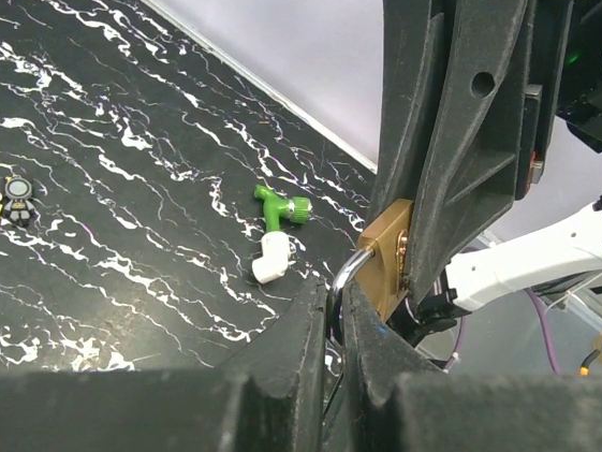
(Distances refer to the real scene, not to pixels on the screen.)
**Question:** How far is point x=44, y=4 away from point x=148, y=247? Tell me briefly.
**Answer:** My estimate is 417 mm.

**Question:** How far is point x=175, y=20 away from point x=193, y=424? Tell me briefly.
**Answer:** My estimate is 883 mm.

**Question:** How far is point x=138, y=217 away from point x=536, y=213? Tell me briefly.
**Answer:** My estimate is 659 mm.

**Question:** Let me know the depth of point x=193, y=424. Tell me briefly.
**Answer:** Somewhere near 32 mm.

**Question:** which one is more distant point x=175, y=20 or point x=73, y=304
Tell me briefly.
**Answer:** Point x=175, y=20, I'd say.

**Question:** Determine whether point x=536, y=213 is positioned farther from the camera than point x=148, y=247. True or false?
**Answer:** true

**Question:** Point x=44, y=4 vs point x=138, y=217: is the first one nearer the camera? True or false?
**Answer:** false

